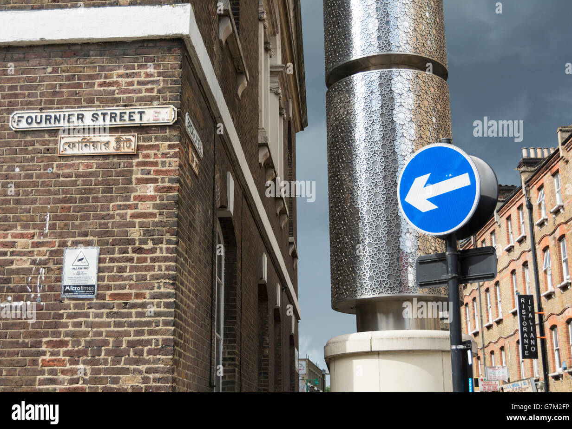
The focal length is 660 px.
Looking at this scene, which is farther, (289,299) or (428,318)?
(289,299)

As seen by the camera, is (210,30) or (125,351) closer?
(125,351)

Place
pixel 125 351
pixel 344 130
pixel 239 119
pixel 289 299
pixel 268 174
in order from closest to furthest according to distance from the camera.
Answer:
pixel 125 351
pixel 344 130
pixel 239 119
pixel 268 174
pixel 289 299

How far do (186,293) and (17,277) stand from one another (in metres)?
1.44

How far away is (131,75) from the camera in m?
5.97

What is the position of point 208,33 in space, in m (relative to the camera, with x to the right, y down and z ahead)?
(-0.85, -1.99, 7.22)

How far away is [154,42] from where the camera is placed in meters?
6.03

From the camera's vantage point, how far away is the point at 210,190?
7.27m

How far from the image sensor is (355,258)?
6240 millimetres

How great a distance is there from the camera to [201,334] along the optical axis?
6.59m

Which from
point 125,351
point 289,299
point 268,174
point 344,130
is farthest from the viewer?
point 289,299

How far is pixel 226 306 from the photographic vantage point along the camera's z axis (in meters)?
9.11

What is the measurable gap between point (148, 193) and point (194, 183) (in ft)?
2.65

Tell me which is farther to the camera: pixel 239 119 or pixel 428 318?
pixel 239 119

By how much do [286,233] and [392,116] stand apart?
12.5m

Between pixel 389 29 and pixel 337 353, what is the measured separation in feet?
10.4

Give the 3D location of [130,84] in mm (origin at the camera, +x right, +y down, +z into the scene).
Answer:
(-1412, -1176, 5954)

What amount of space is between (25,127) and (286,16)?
12.5 m

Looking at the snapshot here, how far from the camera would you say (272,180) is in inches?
558

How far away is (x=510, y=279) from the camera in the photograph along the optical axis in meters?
37.4

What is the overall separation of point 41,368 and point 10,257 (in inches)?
39.7

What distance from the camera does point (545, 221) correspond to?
31902 mm

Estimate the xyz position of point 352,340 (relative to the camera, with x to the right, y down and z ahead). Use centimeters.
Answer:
(60, 113, 585)
